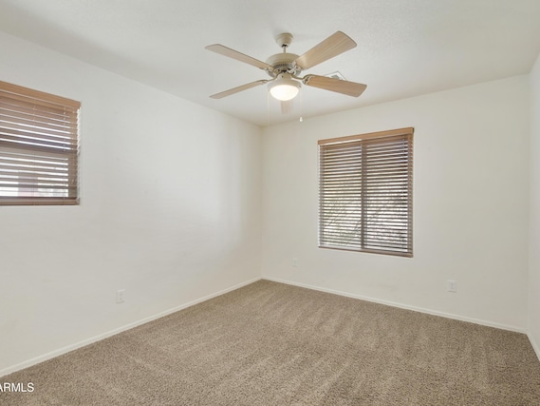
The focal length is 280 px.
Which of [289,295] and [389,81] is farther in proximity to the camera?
[289,295]

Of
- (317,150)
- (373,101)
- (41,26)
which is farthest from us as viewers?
(317,150)

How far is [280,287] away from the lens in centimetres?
405

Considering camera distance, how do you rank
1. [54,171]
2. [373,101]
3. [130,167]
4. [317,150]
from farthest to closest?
1. [317,150]
2. [373,101]
3. [130,167]
4. [54,171]

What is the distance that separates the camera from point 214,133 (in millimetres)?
3713

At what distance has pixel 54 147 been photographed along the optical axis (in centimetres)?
228

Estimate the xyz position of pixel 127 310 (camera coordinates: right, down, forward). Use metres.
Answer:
(-1.42, 1.07, 2.74)

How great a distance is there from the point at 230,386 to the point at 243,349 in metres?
0.48

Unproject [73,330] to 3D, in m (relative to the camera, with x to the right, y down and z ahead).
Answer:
(-1.68, 1.08, 2.35)

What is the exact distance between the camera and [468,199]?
2.92m

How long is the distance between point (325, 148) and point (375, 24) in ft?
6.79

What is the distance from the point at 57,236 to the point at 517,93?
4.37 metres

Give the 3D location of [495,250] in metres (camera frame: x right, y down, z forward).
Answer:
(2.28, 0.48, 2.79)

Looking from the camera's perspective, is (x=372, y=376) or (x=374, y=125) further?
(x=374, y=125)

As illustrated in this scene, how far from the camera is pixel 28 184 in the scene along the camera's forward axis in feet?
7.04

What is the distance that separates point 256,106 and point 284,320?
8.44 feet

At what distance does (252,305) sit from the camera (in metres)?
3.37

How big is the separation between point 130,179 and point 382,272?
3.09 meters

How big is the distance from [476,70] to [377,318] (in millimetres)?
2626

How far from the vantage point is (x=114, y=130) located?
2636mm

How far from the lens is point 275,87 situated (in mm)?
1946

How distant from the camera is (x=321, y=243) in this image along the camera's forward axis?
3974 mm

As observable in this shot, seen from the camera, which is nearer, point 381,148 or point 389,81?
point 389,81
